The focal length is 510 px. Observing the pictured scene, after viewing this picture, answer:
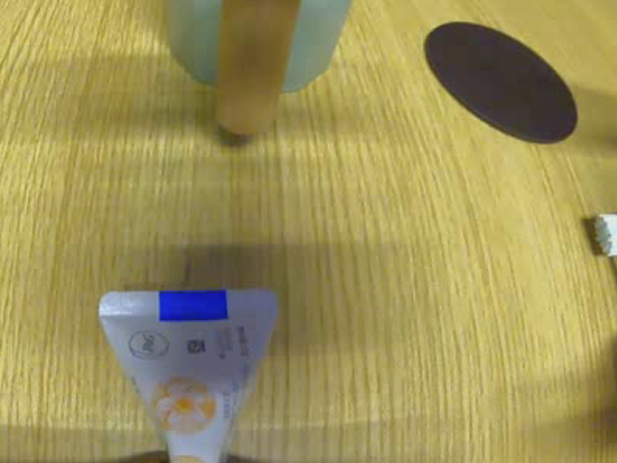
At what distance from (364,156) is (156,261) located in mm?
103

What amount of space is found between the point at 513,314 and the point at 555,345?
0.090ft

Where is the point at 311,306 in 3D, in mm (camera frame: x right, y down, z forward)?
(2, 30, 177)

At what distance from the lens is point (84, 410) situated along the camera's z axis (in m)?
0.14

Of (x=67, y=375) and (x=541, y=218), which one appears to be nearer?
(x=67, y=375)

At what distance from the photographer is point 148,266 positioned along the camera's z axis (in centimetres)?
17.0

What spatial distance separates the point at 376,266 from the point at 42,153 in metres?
0.14

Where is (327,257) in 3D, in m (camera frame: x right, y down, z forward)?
(0.007, 0.011, 0.188)

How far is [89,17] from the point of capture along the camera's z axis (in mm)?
227

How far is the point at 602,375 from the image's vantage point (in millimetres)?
193

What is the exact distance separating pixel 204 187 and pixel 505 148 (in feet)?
0.50

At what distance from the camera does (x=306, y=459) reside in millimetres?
152

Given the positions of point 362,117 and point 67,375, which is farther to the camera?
point 362,117

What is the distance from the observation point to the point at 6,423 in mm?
132

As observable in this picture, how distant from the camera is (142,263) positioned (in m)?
0.17

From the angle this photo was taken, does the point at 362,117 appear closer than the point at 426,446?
No

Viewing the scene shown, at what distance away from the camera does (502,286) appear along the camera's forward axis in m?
0.20

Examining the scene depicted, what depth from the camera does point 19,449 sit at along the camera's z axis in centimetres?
12.9

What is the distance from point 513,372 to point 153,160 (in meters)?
0.17

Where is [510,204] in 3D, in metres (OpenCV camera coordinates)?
(0.096, -0.016, 0.222)

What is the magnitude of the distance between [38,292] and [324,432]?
11.6cm
